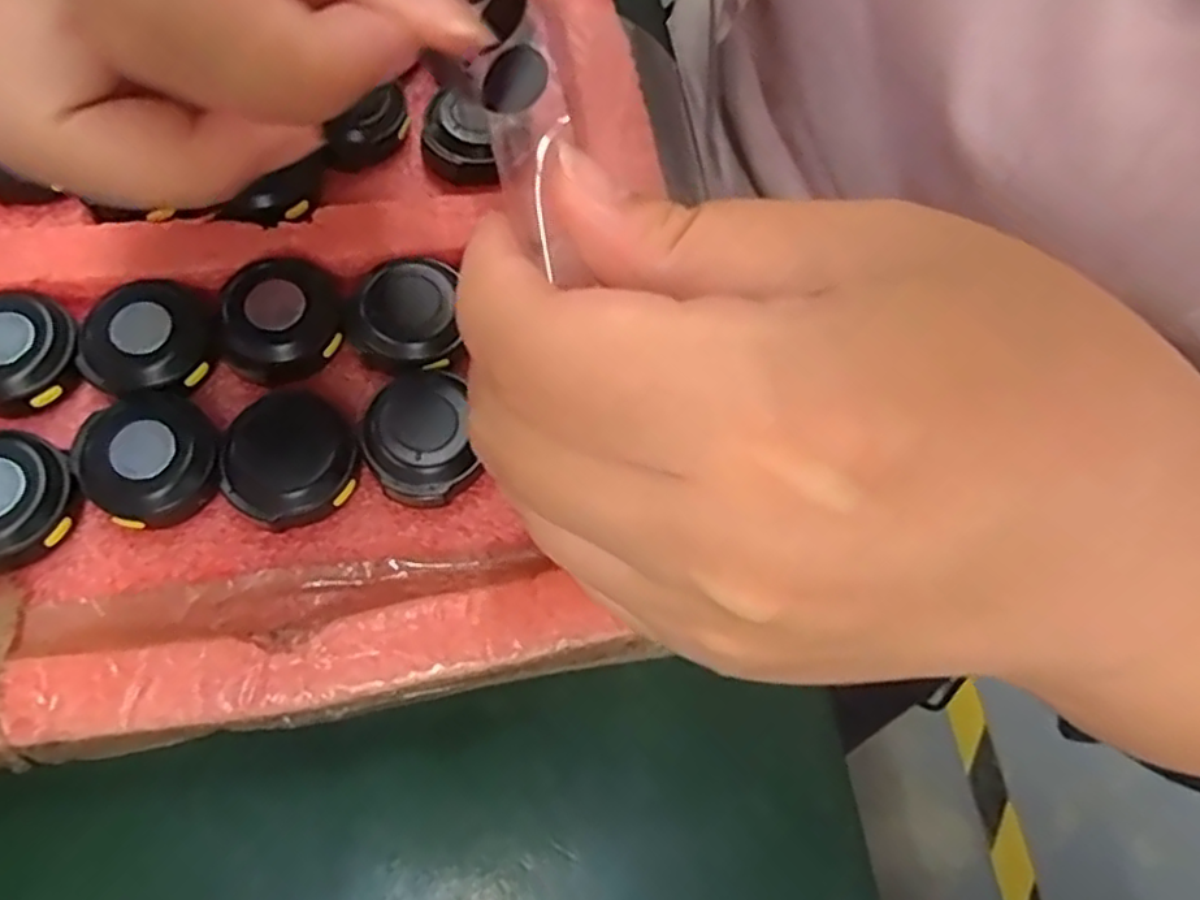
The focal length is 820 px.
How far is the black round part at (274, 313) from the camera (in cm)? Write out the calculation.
Edges: (282, 257), (282, 384)
Real size: about 3.1 cm
Apparent size = 384 - 257 = 127 px
Distance from the camera = focal length * real size / apparent size = 820 * 3.1 / 127 = 20.0 cm
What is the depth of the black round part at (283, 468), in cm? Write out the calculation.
Edges: (291, 389), (291, 528)
Real size: about 3.2 cm
Apparent size = 528 - 389 = 139 px
Distance from the camera = focal length * real size / apparent size = 820 * 3.2 / 139 = 18.9 cm
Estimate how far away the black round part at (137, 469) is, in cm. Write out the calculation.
Edges: (71, 454), (219, 454)
Real size: about 3.3 cm
Apparent size = 219 - 71 = 148 px
Distance from the camera = focal length * real size / apparent size = 820 * 3.3 / 148 = 18.3 cm
